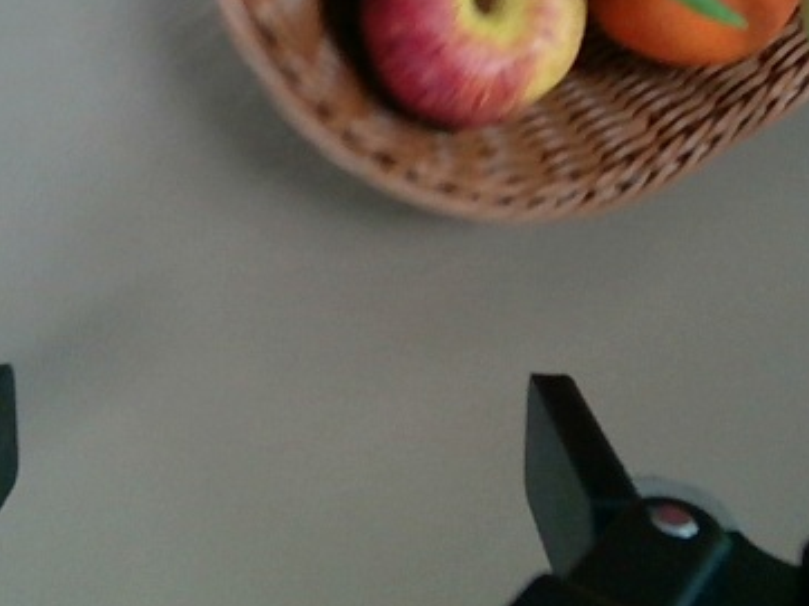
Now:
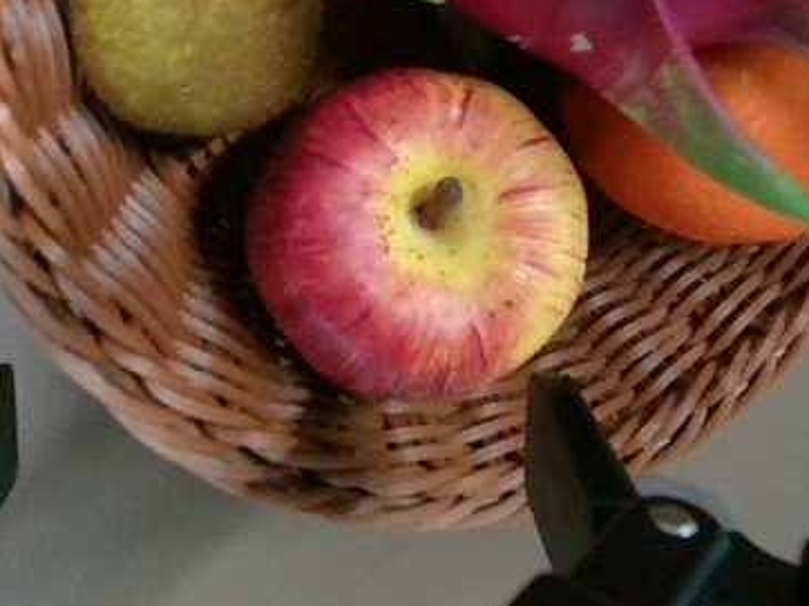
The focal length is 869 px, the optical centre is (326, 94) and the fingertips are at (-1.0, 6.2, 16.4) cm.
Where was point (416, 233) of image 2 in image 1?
[474, 9]
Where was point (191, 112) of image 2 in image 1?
out of view
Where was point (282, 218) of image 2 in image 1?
out of view
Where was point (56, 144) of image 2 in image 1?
out of view
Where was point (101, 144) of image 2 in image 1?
out of view
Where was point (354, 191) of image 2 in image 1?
out of view
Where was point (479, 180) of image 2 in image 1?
out of view
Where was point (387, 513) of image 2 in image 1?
[428, 192]
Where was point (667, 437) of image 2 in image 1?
[617, 186]
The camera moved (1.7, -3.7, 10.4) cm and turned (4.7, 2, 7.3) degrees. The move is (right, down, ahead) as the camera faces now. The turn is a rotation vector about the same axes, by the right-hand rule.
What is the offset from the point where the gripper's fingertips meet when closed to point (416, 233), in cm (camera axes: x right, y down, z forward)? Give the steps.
Same point in image 1: (474, 9)
Lens distortion: small
Corrected for the turn = (474, 9) rotated by (-4.7, -2, -7.3) degrees = (435, 65)
Shift in y = 65 - 233 = -168 px
Pixels from centre = 65 - 94 = -29 px
Depth = (focal length × move down - pixels from centre × move ahead) / shift = (869 × (-3.7) - (-29) × 10.4) / (-168) = (-3215.3 - (-301.6)) / (-168) = -2913.7 / (-168) = 17.3 cm
Right of the camera = (x - centre x) × depth / focal length = (416 - 326) × 17.3 / 869 = 1.8 cm
Down from the camera = (y - centre y) × depth / focal length = (233 - 94) × 17.3 / 869 = 2.8 cm
From the fingertips = (right, down, depth) - fingertips = (1.8, 2.8, 17.3) - (-1.0, 6.2, 16.4) = (2.8, -3.4, 0.9) cm
Between the fingers? no
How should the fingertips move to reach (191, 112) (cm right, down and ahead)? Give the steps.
Same point in image 1: out of view, so can't triangulate
Estimated depth ≈ 16.8 cm
Right of the camera = (x - centre x) × depth / focal length = (191 - 326) × 16.8 / 869 = -2.6 cm
Down from the camera = (y - centre y) × depth / focal length = (112 - 94) × 16.8 / 869 = 0.3 cm
From the fingertips = (right, down, depth) - fingertips = (-2.6, 0.3, 16.8) - (-1.0, 6.2, 16.4) = (-1.6, -5.9, 0.4) cm
Between the fingers? no
